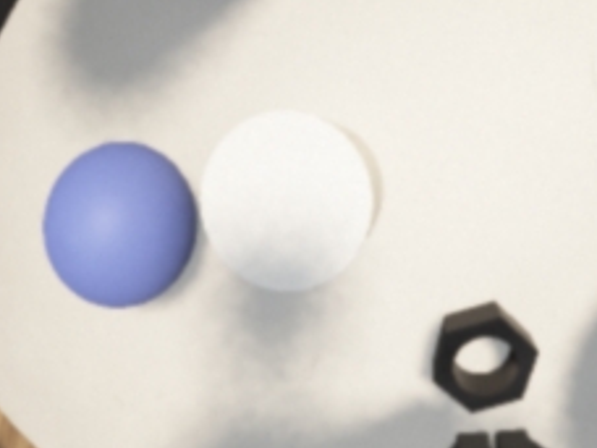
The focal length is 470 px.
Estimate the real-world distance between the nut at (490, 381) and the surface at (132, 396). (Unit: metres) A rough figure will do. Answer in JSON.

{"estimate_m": 0.12}

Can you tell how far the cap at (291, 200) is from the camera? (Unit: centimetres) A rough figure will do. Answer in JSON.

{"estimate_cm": 10}

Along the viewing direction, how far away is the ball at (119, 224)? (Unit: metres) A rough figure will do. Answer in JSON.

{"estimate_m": 0.10}

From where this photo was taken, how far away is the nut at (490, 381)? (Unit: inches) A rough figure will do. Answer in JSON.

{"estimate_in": 5}

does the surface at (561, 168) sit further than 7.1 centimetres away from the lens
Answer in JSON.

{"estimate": true}

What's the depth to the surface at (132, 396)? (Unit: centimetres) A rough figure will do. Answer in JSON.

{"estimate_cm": 16}

